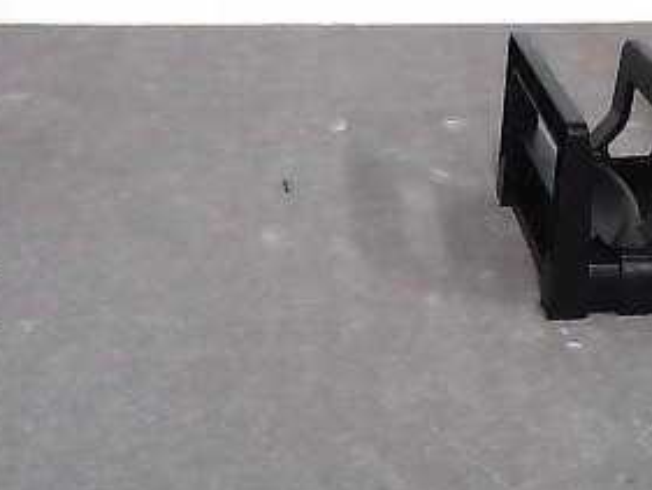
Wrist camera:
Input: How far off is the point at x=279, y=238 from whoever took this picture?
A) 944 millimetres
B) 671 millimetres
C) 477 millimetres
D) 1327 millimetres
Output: C)
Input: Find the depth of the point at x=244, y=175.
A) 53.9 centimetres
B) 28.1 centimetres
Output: A)
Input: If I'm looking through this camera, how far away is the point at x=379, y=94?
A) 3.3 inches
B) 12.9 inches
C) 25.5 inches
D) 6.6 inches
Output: C)
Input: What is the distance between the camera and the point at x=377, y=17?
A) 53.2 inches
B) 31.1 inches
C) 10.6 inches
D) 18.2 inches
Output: B)
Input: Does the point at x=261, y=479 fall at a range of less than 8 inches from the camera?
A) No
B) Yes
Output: A)
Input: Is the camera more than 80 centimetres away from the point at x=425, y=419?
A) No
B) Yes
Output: A)
